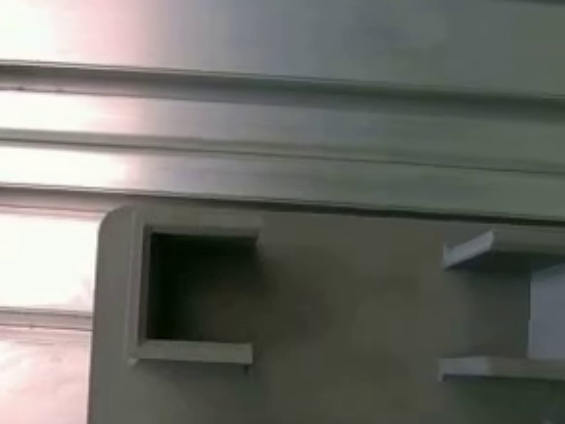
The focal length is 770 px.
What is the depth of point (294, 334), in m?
0.237
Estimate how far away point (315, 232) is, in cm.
23.9
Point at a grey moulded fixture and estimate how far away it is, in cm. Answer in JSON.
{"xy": [564, 270], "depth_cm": 21.5}
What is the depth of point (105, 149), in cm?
24.7
